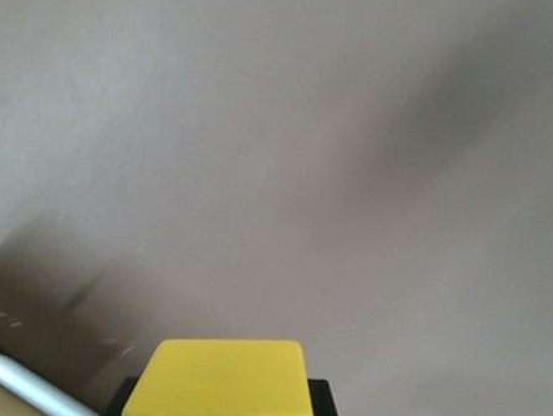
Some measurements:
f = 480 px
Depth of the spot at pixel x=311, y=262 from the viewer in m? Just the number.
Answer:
0.508
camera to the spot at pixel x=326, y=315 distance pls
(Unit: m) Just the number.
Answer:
0.528
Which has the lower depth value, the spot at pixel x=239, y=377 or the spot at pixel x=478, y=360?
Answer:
spot at pixel x=239, y=377
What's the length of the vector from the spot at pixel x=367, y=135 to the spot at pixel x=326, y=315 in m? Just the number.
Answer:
0.199
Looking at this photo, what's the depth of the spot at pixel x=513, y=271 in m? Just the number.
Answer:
0.522
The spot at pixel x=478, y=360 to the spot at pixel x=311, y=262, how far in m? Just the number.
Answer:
0.235
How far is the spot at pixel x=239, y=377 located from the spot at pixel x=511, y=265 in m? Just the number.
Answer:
0.467
